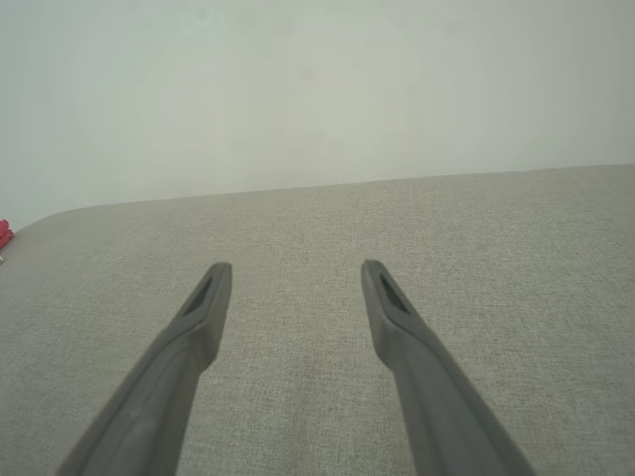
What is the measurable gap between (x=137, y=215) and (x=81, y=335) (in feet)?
0.790

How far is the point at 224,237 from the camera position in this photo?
0.347 meters

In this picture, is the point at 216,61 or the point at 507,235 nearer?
the point at 507,235

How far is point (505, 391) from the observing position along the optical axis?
169mm

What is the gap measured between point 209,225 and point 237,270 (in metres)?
0.117

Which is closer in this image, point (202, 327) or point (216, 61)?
point (202, 327)

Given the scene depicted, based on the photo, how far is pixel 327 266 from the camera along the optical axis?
275 millimetres

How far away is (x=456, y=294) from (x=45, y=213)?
100.7 cm

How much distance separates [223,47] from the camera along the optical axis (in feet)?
1.805

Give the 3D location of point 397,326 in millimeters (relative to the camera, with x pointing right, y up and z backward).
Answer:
(21, -23, -82)

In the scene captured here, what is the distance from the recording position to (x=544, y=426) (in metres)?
0.152

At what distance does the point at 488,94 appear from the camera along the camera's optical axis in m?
0.511

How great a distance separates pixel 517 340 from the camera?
191 millimetres

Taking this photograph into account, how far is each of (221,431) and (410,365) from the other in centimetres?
15.2

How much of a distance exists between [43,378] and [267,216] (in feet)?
0.828

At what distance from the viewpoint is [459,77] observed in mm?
508

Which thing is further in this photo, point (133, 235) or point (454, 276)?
point (133, 235)

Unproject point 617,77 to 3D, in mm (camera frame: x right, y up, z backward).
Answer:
(426, 228, -466)

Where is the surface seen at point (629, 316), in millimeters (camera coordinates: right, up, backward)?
(192, -48, -193)

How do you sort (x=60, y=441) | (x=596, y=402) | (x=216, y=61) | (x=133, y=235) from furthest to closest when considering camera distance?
(x=216, y=61) → (x=133, y=235) → (x=60, y=441) → (x=596, y=402)

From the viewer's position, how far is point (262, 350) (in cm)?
21.3

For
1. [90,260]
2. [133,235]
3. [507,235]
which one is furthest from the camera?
[133,235]

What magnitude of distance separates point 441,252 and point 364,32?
1.301 feet
